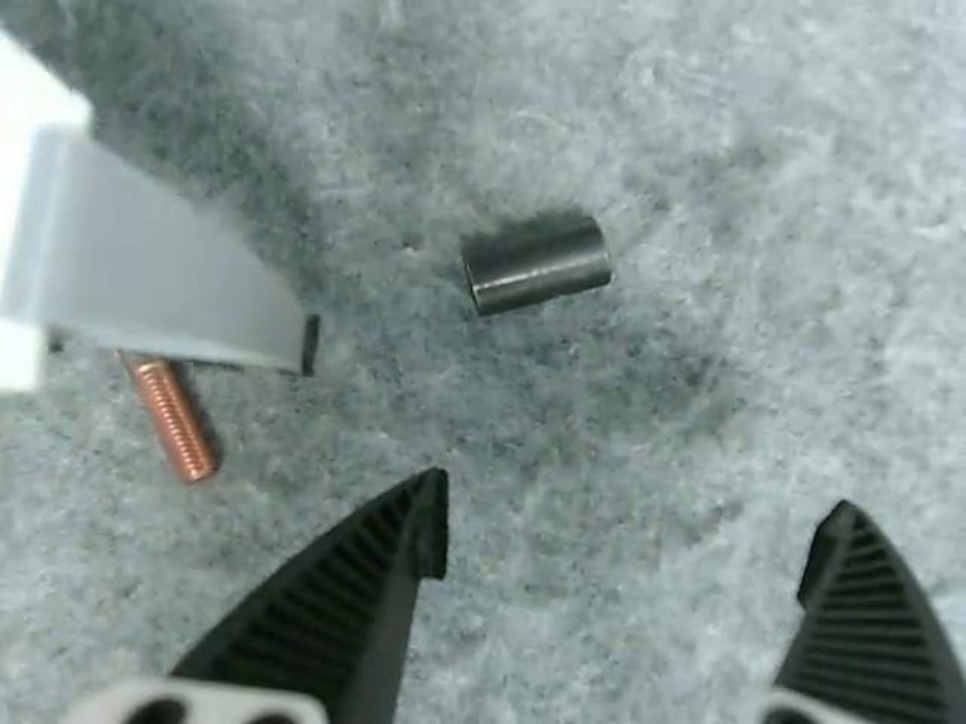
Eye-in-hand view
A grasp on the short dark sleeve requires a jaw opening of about 3.4cm.
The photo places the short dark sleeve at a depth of 16.2cm.
